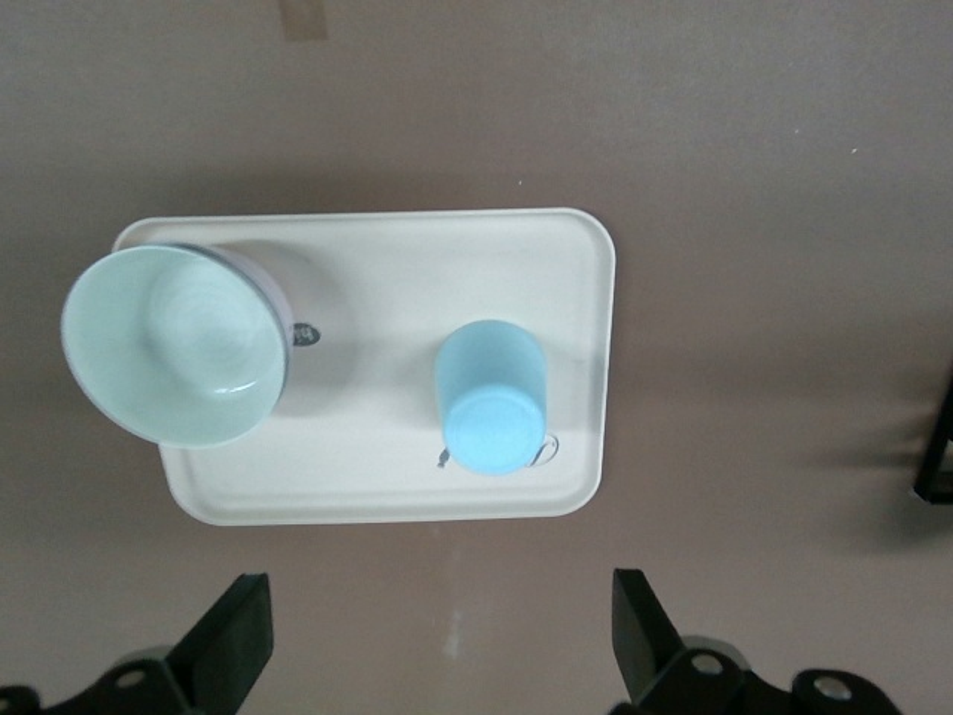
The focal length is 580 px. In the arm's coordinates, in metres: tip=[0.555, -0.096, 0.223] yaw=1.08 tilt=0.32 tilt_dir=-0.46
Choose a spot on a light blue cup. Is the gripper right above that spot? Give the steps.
Light blue cup: at (492, 364)
Going straight down, the gripper lands at: (460, 320)
Offset right in the image: about 0.019 m
Offset up in the image: about -0.007 m
Image right, in the arm's axes = (cos(yaw), sin(yaw)) = (cos(1.08), sin(1.08)) = (0.471, 0.882)
Image up, in the arm's axes = (-sin(yaw), cos(yaw)) = (-0.882, 0.471)
Move = offset right * image right + offset up * image up = 0.019 * (0.471, 0.882) + (-0.007) * (-0.882, 0.471) = (0.015, 0.013) m
Goal = tip + move = (0.555, -0.096) + (0.015, 0.013) = (0.570, -0.083) m
Distance to move = sqrt(0.015^2 + 0.013^2) = 0.01985 m
Lined up (within 0.02 m)? 0.01985 < 0.02, so yes
